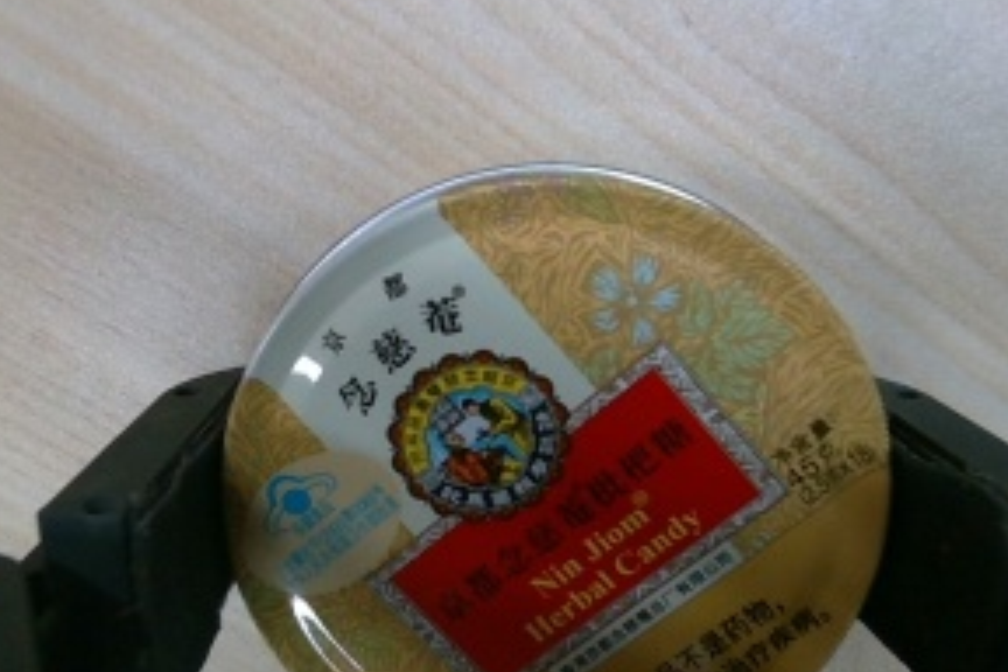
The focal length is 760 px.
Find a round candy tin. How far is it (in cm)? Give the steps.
Position in the image: (554, 456)
Edge pixels: (229, 472), (887, 472)
Size in the image = 887 - 229 = 658 px
Real size ≈ 6.1 cm
Distance = focal length · real size / size in the image = 760 · 6.1 / 658 = 7.0 cm
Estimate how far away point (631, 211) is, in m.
0.064
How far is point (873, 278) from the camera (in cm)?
9.6
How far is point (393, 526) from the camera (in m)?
0.071
